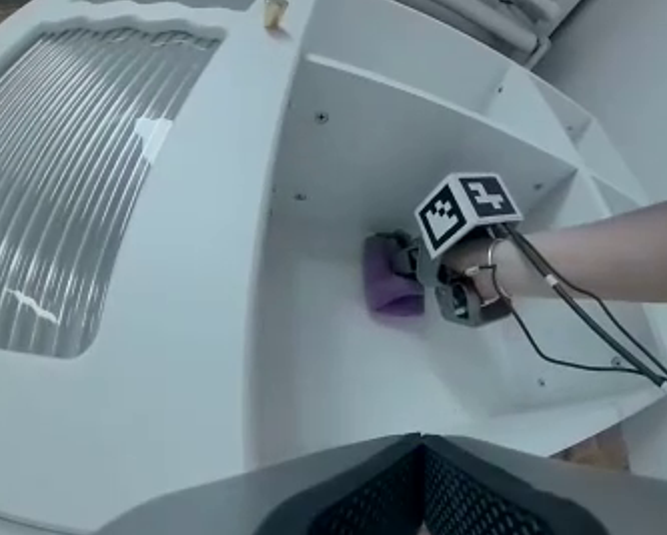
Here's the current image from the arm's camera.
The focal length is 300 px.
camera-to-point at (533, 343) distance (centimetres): 38
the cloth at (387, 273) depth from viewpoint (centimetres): 43
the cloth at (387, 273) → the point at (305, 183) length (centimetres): 17
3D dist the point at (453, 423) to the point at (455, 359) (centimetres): 10
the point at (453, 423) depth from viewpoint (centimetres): 37
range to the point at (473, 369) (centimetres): 41
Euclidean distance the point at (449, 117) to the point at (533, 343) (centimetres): 35
